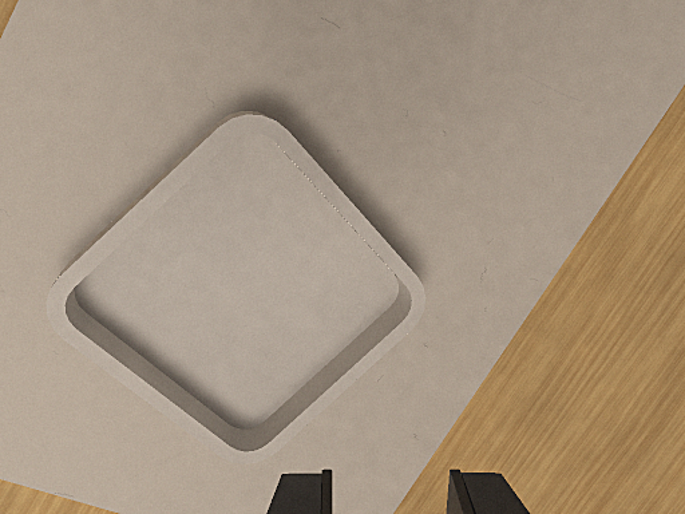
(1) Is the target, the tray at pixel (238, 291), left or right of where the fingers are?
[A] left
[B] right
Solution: A
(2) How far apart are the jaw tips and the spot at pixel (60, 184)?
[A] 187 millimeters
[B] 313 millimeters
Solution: A
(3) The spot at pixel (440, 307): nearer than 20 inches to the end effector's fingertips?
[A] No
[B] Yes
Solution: B
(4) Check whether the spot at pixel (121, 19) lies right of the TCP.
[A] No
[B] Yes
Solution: A
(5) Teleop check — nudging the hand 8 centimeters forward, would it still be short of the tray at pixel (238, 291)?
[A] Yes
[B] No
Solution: A
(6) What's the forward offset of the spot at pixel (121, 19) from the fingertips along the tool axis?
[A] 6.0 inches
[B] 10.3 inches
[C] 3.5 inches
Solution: A
